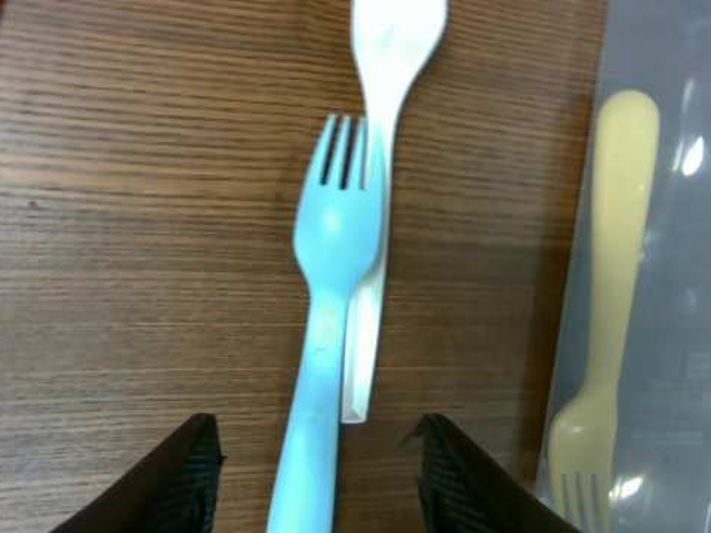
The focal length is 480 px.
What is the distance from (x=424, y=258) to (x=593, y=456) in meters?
0.102

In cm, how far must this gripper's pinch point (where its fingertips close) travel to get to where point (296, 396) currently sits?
5.9

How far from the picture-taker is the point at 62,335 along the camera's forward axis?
0.457ft

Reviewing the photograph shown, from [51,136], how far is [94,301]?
49 millimetres

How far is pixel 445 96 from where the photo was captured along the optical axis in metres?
0.162

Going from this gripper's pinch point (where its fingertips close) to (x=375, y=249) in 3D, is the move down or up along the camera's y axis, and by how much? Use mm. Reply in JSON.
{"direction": "up", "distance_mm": 39}

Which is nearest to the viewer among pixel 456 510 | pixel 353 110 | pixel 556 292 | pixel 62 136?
pixel 456 510

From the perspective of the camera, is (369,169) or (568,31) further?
(568,31)

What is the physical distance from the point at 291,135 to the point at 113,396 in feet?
0.325

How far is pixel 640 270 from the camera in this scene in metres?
0.190

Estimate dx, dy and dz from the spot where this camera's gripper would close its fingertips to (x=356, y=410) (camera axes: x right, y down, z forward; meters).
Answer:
(0.007, 0.015, 0.068)

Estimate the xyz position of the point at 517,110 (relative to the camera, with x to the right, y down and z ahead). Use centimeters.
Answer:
(5.6, -5.4, 16.9)

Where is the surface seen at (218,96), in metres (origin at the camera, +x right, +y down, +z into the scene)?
(-0.042, -0.051, 0.143)

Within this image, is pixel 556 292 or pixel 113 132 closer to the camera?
pixel 113 132

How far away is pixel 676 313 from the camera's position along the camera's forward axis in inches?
7.76

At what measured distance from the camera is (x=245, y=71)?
0.144 metres

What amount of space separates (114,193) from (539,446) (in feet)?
0.580

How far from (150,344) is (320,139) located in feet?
0.272

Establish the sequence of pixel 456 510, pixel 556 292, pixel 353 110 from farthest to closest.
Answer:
pixel 556 292
pixel 353 110
pixel 456 510

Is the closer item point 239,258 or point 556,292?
point 239,258

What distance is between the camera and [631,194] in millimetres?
171

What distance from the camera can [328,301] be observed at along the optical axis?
150mm

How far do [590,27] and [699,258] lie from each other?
0.100 m

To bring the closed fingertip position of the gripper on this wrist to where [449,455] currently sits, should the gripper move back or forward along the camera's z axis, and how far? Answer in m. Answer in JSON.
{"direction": "back", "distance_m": 0.020}

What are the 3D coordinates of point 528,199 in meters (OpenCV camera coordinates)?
(0.061, -0.024, 0.174)

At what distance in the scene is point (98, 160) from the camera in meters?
0.136

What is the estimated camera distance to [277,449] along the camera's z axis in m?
0.162
